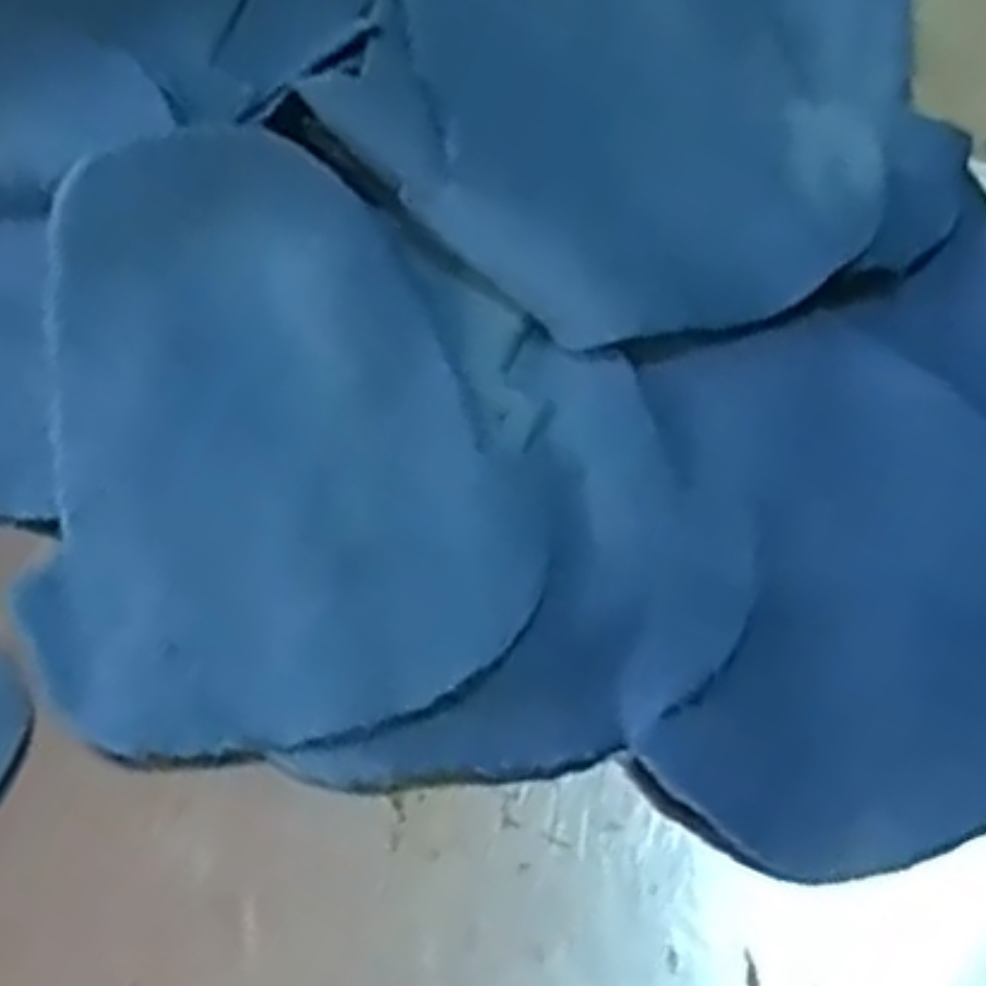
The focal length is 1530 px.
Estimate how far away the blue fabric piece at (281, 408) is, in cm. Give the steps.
Edges: (258, 129), (258, 754)
True size ~ 14.6 cm
Size in the image = 754 - 129 = 625 px
Distance = focal length * true size / size in the image = 1530 * 14.6 / 625 = 35.7 cm
